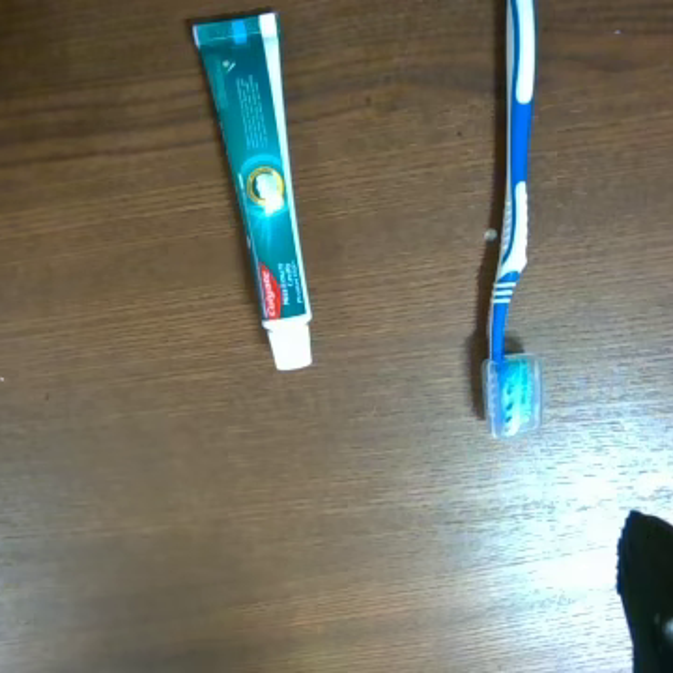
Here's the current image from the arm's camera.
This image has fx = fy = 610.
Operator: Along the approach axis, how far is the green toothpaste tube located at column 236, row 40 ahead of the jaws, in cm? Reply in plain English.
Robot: For the fingertips to be even with the green toothpaste tube located at column 236, row 40, the arm must advance 20.2 cm.
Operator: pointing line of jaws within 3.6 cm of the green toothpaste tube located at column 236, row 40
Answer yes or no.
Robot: No.
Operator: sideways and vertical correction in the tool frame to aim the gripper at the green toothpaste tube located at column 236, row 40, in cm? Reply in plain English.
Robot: The alignment correction needed for the green toothpaste tube located at column 236, row 40 in the gripper's frame is 2.0 cm left and 7.8 cm up.
